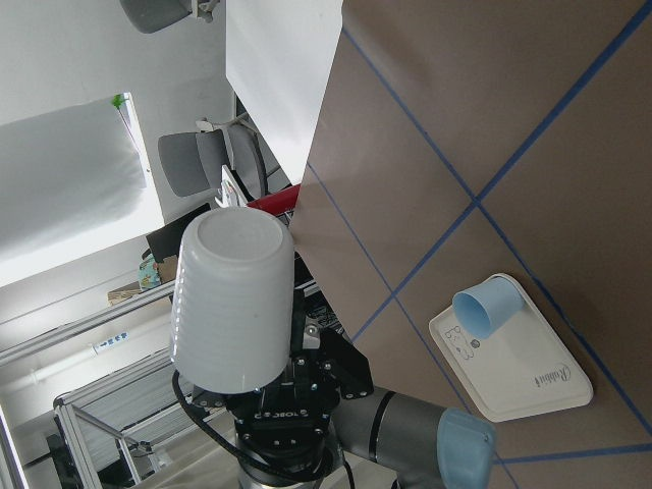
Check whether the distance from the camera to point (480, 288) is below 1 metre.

yes

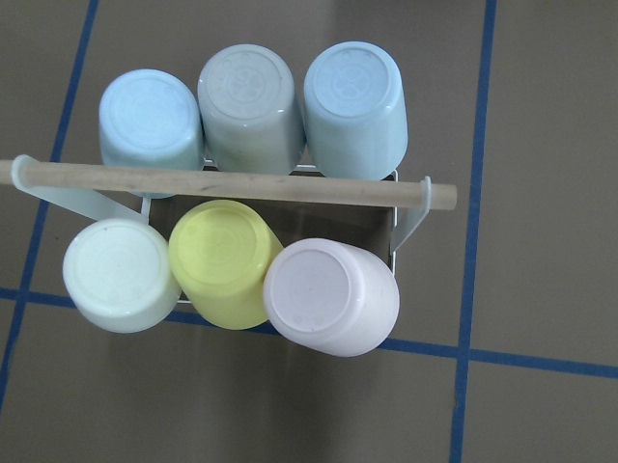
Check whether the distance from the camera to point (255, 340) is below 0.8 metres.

yes

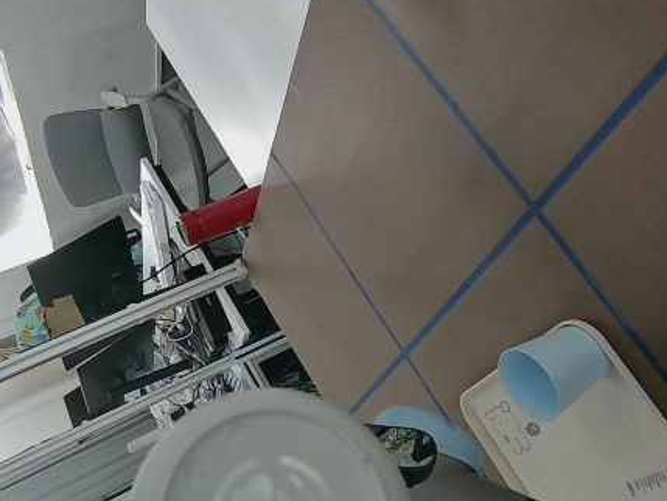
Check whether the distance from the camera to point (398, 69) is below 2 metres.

yes

